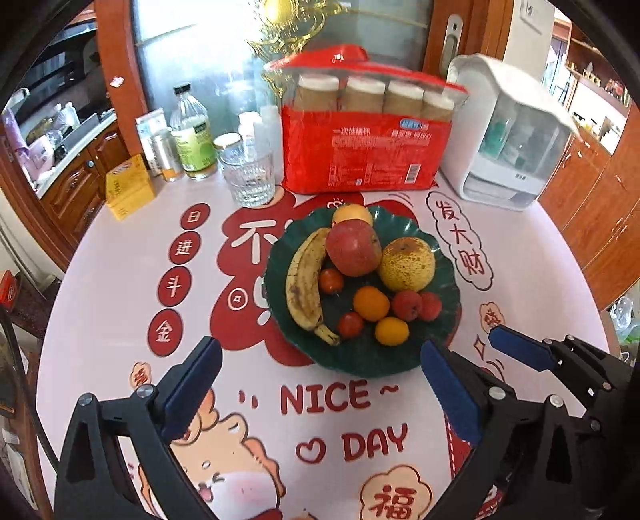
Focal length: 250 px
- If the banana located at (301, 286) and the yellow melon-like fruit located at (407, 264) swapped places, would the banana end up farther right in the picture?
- yes
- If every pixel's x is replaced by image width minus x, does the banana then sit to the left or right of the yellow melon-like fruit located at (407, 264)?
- right
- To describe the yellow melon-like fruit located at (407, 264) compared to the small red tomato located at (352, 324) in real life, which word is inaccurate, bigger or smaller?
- smaller
